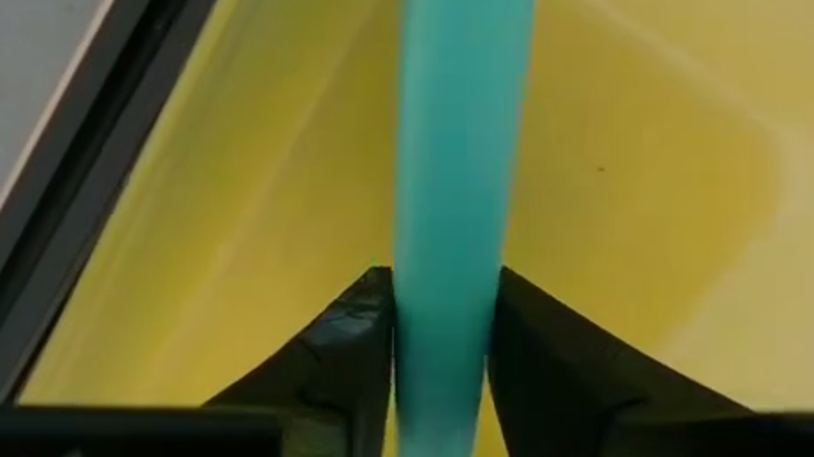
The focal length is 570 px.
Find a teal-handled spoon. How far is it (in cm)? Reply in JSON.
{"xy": [456, 87], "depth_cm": 7.5}
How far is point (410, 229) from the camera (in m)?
0.084
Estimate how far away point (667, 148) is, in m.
0.133
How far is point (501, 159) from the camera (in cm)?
8.0
